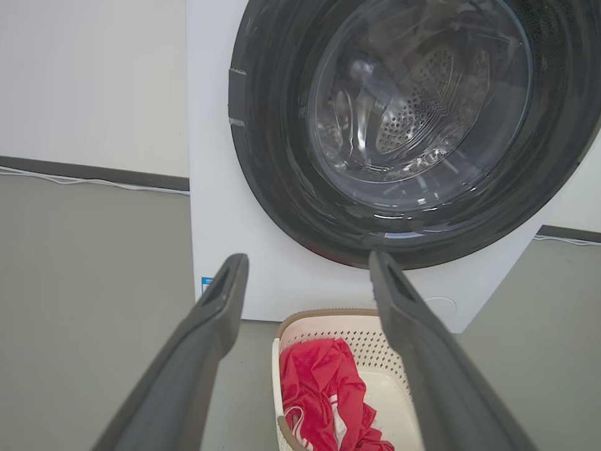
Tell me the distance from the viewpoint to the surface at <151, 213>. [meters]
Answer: The surface at <151, 213> is at a depth of 0.906 m.
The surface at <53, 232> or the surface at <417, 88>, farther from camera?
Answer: Looking at the surface at <53, 232> and the surface at <417, 88>, the one further back is the surface at <53, 232>.
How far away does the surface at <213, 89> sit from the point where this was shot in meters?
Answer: The surface at <213, 89> appears at a camera distance of 0.366 m.
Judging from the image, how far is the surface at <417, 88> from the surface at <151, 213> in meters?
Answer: Measured in 3D, the distance from the surface at <417, 88> to the surface at <151, 213> is 0.789 m.
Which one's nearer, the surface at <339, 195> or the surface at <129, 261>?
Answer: The surface at <339, 195> and the surface at <129, 261> differ in depth, and the closer of them is the surface at <339, 195>.
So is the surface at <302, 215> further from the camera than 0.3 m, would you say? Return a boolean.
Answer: True
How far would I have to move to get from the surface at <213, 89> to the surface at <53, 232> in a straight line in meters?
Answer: Taking depth into account, the surface at <213, 89> and the surface at <53, 232> are 0.701 m apart.
